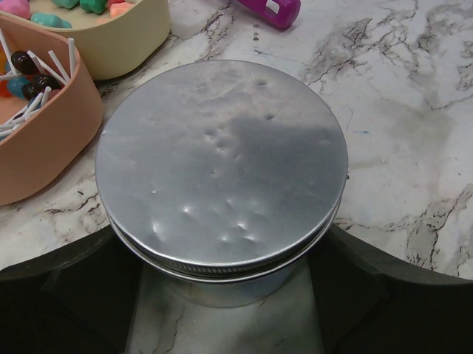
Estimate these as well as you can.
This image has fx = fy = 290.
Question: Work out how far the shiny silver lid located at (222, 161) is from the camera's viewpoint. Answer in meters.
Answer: 0.092 m

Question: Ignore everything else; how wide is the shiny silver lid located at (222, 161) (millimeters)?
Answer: 79 mm

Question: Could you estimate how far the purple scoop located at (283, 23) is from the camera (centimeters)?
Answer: 23.5 cm

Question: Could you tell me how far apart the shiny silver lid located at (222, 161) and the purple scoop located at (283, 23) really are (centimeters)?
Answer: 19.3 cm

